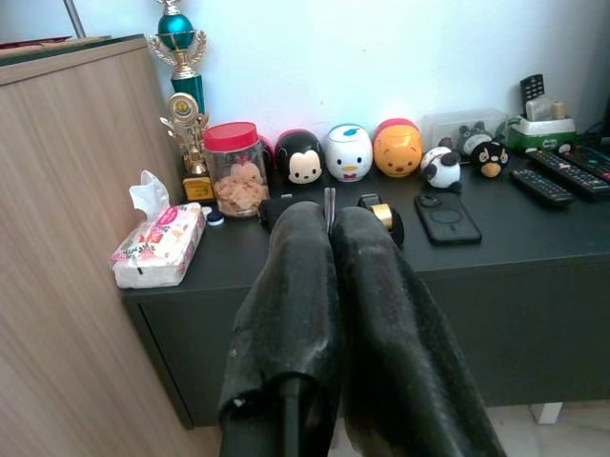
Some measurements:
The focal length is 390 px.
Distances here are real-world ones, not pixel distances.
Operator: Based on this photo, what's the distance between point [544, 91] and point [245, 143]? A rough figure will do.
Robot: 656 millimetres.
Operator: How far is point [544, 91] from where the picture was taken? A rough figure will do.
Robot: 830 millimetres.
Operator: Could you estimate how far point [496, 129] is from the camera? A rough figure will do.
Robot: 874 millimetres.
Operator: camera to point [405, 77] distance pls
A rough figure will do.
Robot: 824 millimetres.
